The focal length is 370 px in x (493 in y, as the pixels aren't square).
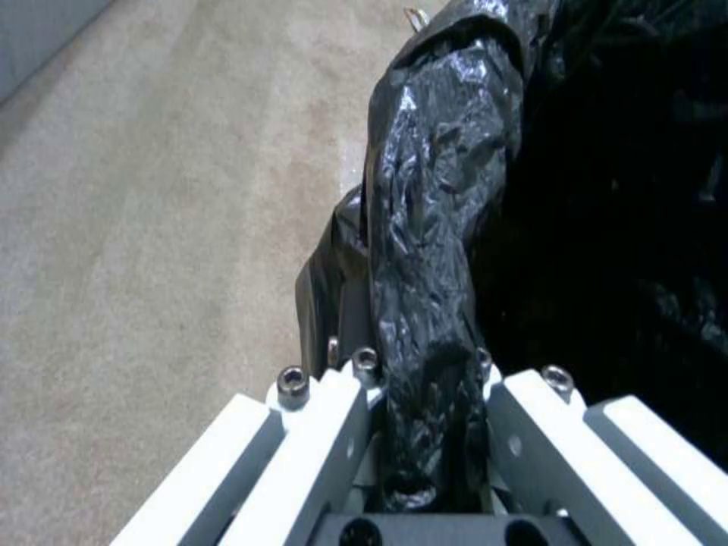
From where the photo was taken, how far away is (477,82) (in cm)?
12.0

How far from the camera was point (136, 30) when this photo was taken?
71.1cm

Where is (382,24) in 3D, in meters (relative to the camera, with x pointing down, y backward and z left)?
(-0.506, -1.012, -0.051)

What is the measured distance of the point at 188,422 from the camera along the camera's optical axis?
0.41 m

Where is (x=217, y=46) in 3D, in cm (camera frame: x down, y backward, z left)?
(-34.5, -75.7, 30.0)

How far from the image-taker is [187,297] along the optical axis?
1.577 ft

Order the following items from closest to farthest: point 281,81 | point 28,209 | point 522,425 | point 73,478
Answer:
1. point 522,425
2. point 73,478
3. point 28,209
4. point 281,81

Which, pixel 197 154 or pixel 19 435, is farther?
pixel 197 154

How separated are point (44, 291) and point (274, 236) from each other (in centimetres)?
27.9

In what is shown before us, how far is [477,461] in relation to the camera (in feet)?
0.30

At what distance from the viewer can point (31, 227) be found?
1.531ft

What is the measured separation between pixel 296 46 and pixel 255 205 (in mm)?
396

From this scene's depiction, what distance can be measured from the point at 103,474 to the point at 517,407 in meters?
0.42

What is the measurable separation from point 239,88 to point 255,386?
1.524ft

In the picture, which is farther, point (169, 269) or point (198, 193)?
point (198, 193)

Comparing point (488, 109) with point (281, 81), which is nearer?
point (488, 109)

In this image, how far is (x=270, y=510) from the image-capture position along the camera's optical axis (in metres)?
0.06

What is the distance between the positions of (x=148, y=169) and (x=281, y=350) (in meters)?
0.30

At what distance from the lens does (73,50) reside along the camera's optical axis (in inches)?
25.02

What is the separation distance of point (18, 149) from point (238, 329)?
36.9cm

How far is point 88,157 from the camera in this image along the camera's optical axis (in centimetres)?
54.0

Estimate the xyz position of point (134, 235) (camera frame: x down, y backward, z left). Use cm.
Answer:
(-3.7, -50.1, 31.1)

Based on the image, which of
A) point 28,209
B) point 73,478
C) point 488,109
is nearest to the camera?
point 488,109
